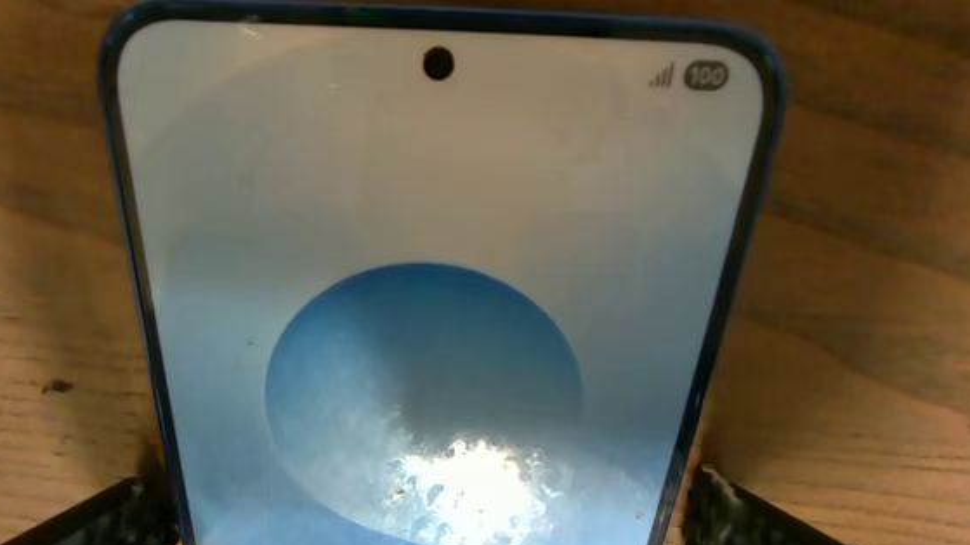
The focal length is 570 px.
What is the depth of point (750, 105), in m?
0.06
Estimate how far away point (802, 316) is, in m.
0.08
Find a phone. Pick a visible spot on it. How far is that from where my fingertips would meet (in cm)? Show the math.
Where the fingertips would meet: pixel (423, 513), depth: about 9.5 cm
Phone: pixel (438, 190), depth: about 6.6 cm
Forward = object depth - fingertip depth = 6.6 - 9.5 = -2.9 cm
Right of the fingertips: about 0.2 cm
Down from the fingertips: about -4.8 cm
Distance = sqrt(forward^2 + right^2 + down^2) = sqrt((-2.9)^2 + 0.2^2 + (-4.8)^2) = 5.6 cm
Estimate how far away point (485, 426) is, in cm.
7.9
